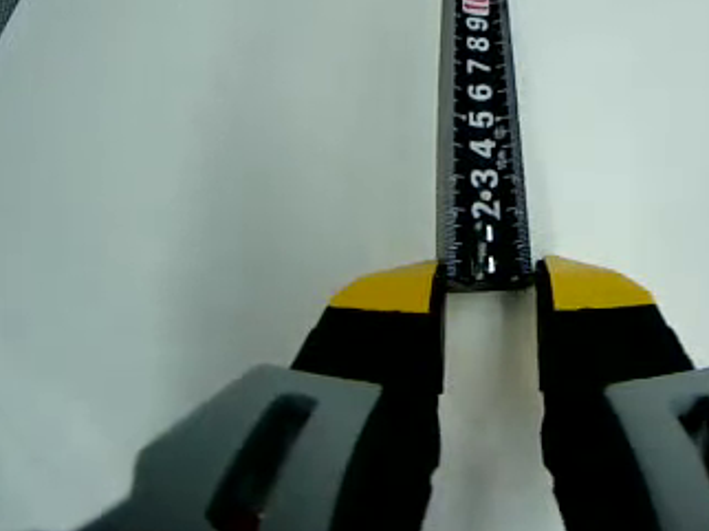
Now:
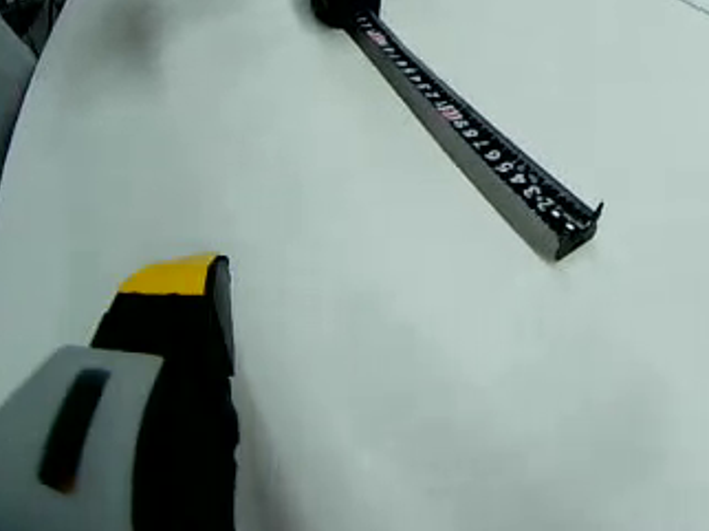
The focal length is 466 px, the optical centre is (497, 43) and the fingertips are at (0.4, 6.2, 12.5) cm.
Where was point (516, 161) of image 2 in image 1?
[497, 86]
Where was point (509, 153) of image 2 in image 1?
[500, 72]
